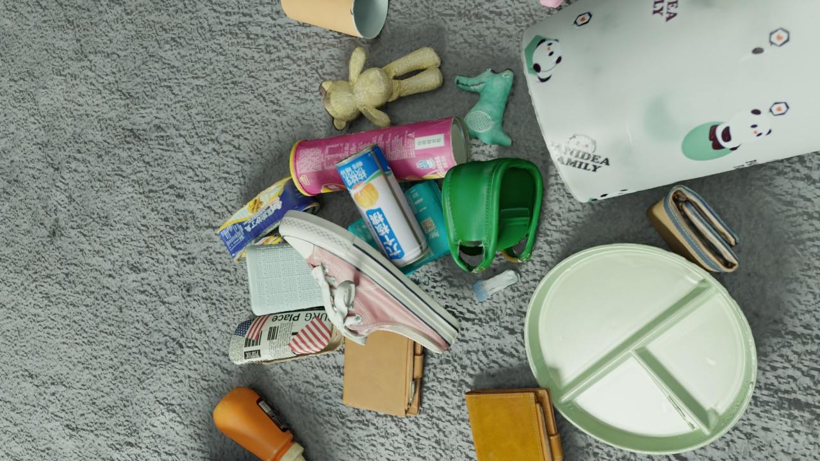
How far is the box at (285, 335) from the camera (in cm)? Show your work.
Edge pixels: (227, 354), (342, 335)
Physical span ≈ 15.3 cm
Apparent span = √((342 - 227)² + (354 - 335)²) = 117 px
Focal length ≈ 590 px
Depth = focal length · physical span / apparent span = 590 · 15.3 / 117 = 77.2 cm
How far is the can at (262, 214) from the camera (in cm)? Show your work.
Edge pixels: (233, 259), (311, 196)
Physical span ≈ 13.3 cm
Apparent span = √((311 - 233)² + (259 - 196)²) = 100 px
Depth = focal length · physical span / apparent span = 590 · 13.3 / 100 = 78.5 cm
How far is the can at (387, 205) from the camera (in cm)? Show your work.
Edge pixels: (354, 153), (411, 263)
Physical span ≈ 13.8 cm
Apparent span = √((411 - 354)² + (263 - 153)²) = 124 px
Depth = focal length · physical span / apparent span = 590 · 13.8 / 124 = 65.7 cm
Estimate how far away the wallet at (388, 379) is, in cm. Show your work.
Edge pixels: (383, 330), (383, 413)
Physical span ≈ 10.5 cm
Apparent span = 413 - 330 = 83 px
Depth = focal length · physical span / apparent span = 590 · 10.5 / 83 = 74.6 cm
